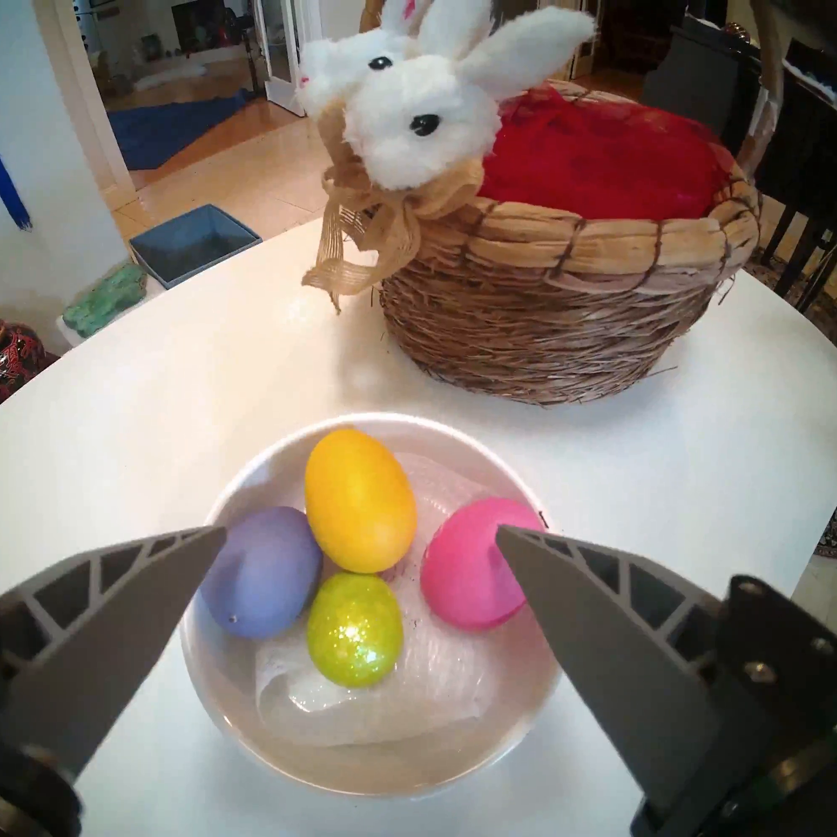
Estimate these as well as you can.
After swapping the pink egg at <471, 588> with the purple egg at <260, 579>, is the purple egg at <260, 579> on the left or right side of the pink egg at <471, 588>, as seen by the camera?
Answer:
right
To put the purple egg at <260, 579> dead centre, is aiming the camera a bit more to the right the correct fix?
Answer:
no
